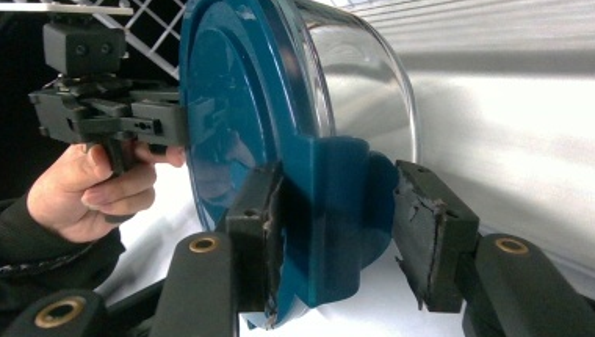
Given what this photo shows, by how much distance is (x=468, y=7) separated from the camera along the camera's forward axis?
22.2 centimetres

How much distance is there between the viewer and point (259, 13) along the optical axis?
0.312 feet

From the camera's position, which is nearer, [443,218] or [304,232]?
[443,218]

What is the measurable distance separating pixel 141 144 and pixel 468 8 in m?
0.26

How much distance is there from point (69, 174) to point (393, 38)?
0.878 ft

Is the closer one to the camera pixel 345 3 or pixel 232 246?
pixel 232 246

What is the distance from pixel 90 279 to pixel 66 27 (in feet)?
0.81

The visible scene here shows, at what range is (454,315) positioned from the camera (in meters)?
0.14

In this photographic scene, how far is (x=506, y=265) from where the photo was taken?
0.200 ft

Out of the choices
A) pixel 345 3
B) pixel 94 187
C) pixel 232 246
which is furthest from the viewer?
pixel 345 3

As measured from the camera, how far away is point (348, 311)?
7.10 inches

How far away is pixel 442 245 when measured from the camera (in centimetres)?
7.1

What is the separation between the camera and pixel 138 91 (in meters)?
0.26

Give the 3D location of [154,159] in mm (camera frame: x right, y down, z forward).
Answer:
(-115, -8, 276)

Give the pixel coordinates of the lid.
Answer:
(238, 104)

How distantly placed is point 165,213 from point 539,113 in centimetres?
38.6

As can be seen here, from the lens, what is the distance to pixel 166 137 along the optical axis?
209mm

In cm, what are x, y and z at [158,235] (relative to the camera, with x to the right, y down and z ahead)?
(-15.9, 7.8, 39.3)
